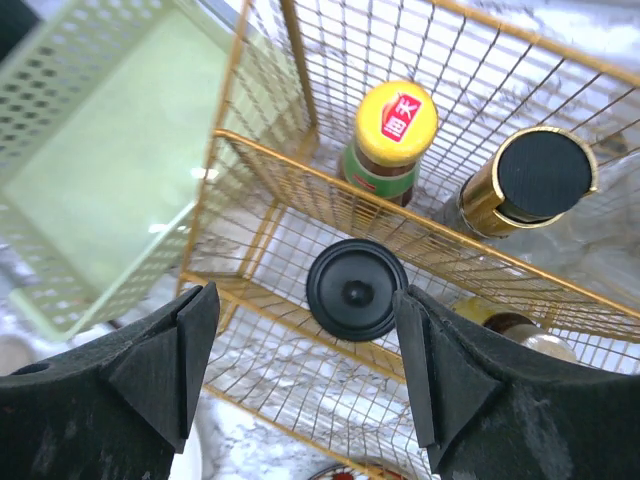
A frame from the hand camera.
The black-lidded bottle at pixel column 357, row 288 or the yellow-capped bottle at pixel column 396, row 125, which one's closer? The yellow-capped bottle.
The gold bottle at pixel column 540, row 175 or point column 83, row 218, which one's closer? The gold bottle at pixel column 540, row 175.
Point column 120, row 62 or point column 128, row 386, which one's closer? Point column 128, row 386.
How far back from the lens is point column 338, row 108? 14.8 in.
Compute the depth of point column 184, row 55 in camera coordinates. 15.9 in.
